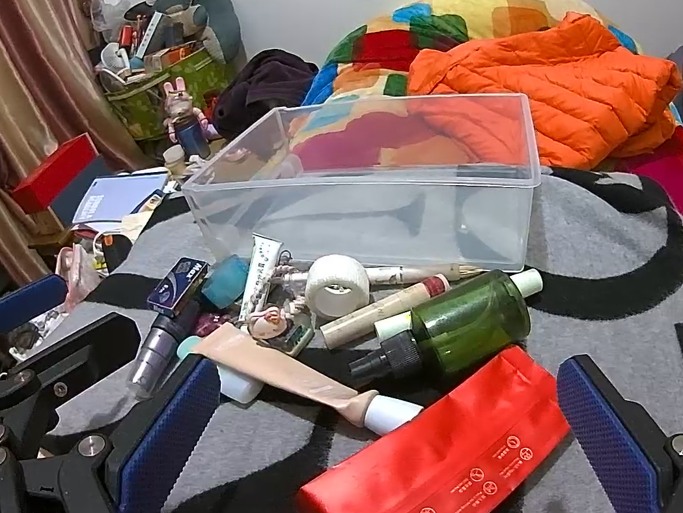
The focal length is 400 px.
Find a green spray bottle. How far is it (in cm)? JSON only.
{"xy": [453, 333], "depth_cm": 18.6}
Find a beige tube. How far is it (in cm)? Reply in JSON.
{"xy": [229, 345], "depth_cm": 22.1}
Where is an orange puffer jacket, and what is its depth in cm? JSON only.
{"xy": [598, 98], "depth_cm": 48.0}
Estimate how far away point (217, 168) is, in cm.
31.4
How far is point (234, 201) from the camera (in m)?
0.278
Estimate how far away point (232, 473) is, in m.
0.172
